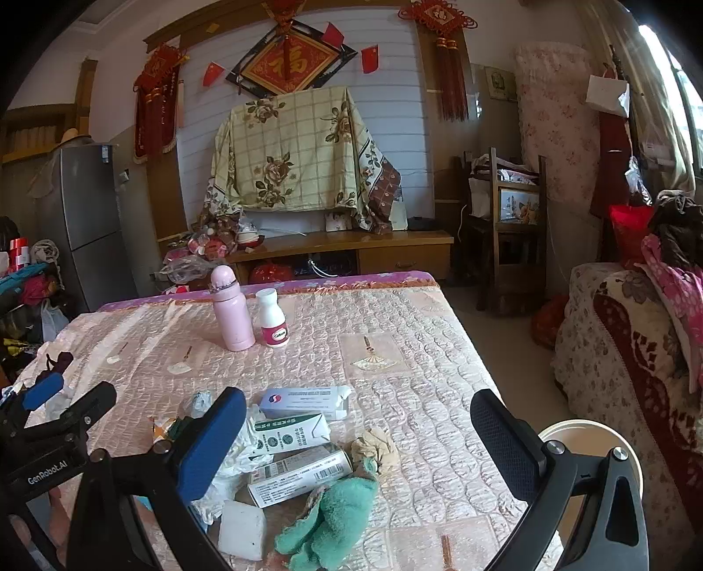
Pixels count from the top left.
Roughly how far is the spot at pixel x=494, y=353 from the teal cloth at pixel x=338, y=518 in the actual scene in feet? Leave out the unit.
3.7
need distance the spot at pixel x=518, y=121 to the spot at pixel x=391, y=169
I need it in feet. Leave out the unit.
3.4
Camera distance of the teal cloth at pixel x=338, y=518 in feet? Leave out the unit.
0.6
